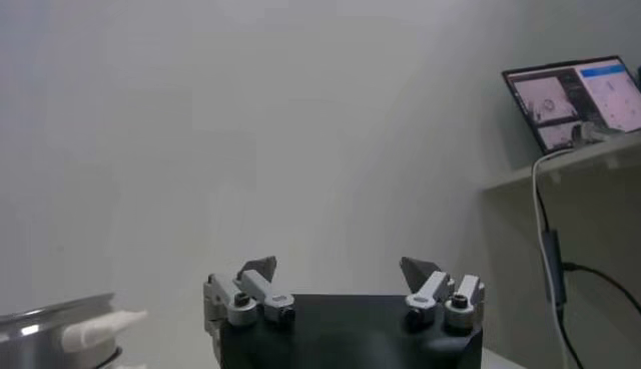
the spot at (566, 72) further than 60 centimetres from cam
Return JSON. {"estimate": true}
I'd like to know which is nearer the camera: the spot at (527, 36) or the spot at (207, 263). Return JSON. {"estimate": "spot at (207, 263)"}
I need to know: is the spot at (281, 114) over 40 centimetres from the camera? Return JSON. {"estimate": true}
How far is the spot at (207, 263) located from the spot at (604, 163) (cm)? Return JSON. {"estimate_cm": 81.2}
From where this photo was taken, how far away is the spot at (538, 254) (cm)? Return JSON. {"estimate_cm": 81.0}
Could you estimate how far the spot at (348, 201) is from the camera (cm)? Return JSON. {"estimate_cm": 76.2}
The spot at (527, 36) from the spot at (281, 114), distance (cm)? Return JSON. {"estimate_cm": 75.2}
